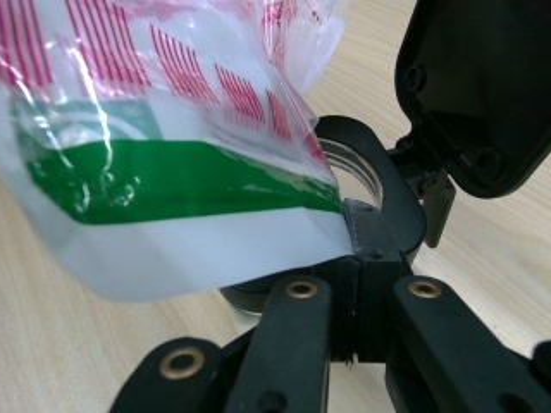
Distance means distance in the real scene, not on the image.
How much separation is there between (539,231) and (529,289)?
4.4 cm

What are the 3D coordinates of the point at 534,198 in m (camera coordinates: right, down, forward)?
(0.168, -0.005, 0.227)

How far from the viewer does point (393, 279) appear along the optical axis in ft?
0.254

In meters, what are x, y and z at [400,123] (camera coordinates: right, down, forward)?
(0.096, -0.064, 0.280)

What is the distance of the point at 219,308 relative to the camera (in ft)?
0.636

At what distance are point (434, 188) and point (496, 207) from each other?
0.389 feet

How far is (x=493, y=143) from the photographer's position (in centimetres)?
10.6

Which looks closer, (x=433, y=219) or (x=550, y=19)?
(x=550, y=19)

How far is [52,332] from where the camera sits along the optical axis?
0.193m

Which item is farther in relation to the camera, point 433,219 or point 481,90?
point 433,219

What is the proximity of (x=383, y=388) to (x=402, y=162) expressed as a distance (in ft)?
0.335

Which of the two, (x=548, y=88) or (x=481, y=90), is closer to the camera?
(x=548, y=88)

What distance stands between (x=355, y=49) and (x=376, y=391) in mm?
303

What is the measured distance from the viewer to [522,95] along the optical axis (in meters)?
0.094

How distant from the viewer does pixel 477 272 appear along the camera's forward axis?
196mm

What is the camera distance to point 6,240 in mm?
231

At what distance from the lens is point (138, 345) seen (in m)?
0.185
